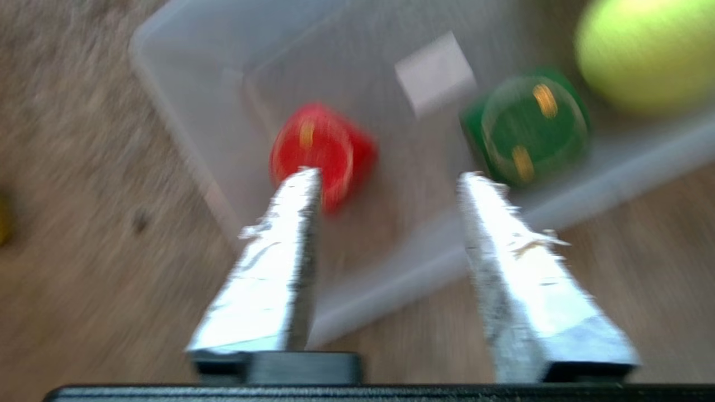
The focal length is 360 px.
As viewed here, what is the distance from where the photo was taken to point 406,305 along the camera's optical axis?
0.809ft

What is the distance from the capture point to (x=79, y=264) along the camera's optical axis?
12.06 inches

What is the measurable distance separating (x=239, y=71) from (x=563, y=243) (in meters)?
0.252

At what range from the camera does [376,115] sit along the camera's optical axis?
0.245 metres

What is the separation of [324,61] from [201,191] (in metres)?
0.135

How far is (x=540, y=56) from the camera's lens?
8.74 inches

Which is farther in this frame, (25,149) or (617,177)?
(25,149)

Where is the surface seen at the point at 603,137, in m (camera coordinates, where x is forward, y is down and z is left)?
(0.211, -0.039, -0.145)

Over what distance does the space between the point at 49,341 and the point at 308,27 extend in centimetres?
35.0

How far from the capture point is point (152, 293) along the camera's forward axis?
291 mm

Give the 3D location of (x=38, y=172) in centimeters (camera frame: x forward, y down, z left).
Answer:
(31.2, -2.8, 27.9)

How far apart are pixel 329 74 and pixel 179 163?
137 millimetres

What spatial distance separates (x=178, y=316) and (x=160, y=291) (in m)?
0.025

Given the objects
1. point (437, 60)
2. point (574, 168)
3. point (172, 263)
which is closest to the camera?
point (574, 168)

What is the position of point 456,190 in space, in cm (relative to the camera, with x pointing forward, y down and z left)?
(23.6, -0.8, -6.4)

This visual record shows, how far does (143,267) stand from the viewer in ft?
0.958

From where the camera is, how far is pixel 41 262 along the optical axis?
0.316m

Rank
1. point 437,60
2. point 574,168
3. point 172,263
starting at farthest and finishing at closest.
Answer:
point 172,263, point 437,60, point 574,168

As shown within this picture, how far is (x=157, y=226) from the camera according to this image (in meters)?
0.287

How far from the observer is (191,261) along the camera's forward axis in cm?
28.1

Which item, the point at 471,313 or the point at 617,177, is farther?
the point at 471,313

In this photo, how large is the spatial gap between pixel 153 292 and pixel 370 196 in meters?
0.196

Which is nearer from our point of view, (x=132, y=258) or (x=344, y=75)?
(x=344, y=75)
